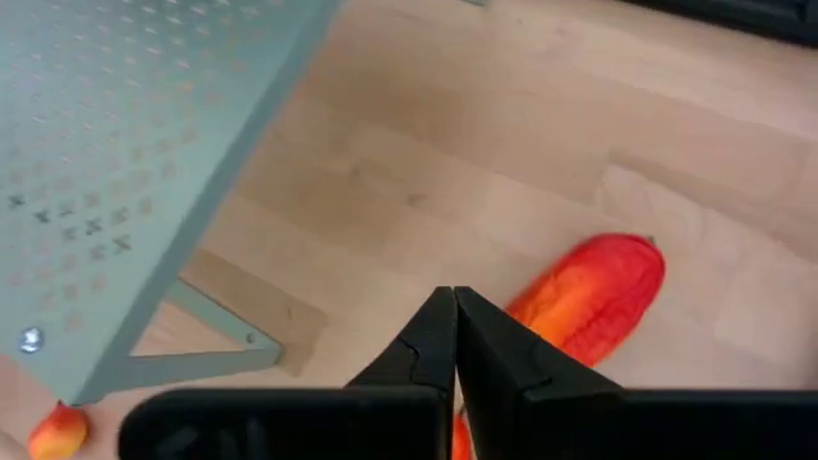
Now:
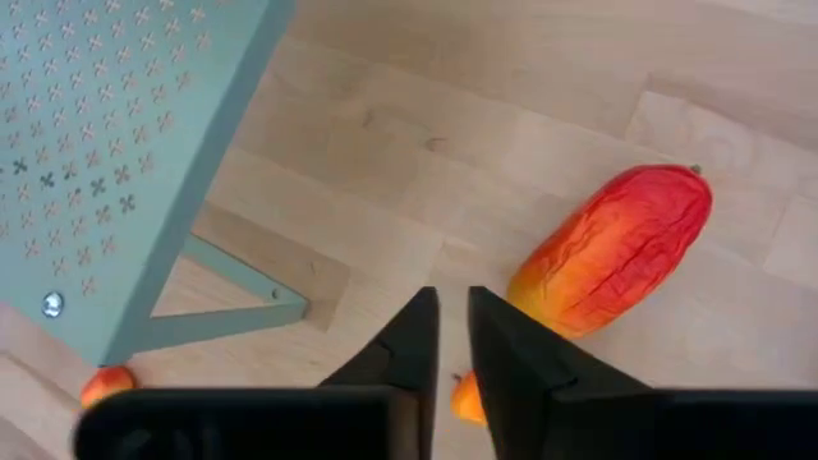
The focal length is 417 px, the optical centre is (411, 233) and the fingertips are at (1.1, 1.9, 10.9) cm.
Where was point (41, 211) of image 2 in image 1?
[32, 246]
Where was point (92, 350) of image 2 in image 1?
[68, 387]
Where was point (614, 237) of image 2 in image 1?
[579, 298]
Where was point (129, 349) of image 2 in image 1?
[104, 388]
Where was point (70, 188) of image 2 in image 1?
[65, 226]
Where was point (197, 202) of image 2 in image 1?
[192, 246]
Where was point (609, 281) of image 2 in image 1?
[573, 340]
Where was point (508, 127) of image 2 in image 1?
[482, 188]
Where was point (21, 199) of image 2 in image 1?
[13, 233]
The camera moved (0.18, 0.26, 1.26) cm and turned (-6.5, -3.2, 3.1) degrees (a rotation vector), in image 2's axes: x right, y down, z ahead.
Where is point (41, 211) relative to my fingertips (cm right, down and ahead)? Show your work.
In image 1: (32, 246)
Lens distortion: small
With the camera's turn undone = (32, 246) rotated by (6.5, 3.2, -3.1) degrees = (72, 218)
Parallax in x = 72 - 41 = 31 px
Pixels from centre = 72 - 411 = -339 px
Depth = (focal length * move right - pixels from centre * move ahead) / parallax = (417 * 0.18 - (-339) * 1.26) / 31 = (75.06 - (-427.14)) / 31 = 502.2 / 31 = 16.2 cm
Right of the camera: about -14.6 cm
Down from the camera: about -0.9 cm
From the fingertips = (right, down, depth) - fingertips = (-14.6, -0.9, 16.2) - (1.1, 1.9, 10.9) = (-15.7, -2.8, 5.3) cm
Would the fingertips close on that exact spot? no
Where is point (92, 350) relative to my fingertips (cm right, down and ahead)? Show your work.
In image 1: (68, 387)
Lens distortion: small
With the camera's turn undone = (68, 387) rotated by (6.5, 3.2, -3.1) degrees = (123, 346)
Parallax in x = 123 - 92 = 31 px
Pixels from centre = 123 - 411 = -288 px
Depth = (focal length * move right - pixels from centre * move ahead) / parallax = (417 * 0.18 - (-288) * 1.26) / 31 = (75.06 - (-362.88)) / 31 = 437.94 / 31 = 14.1 cm
Right of the camera = (x - centre x) * depth / focal length = (92 - 411) * 14.1 / 417 = -10.8 cm
Down from the camera = (y - centre y) * depth / focal length = (350 - 233) * 14.1 / 417 = 4.0 cm
From the fingertips = (right, down, depth) - fingertips = (-10.8, 4.0, 14.1) - (1.1, 1.9, 10.9) = (-11.9, 2.1, 3.2) cm
Would the fingertips close on that exact spot? no
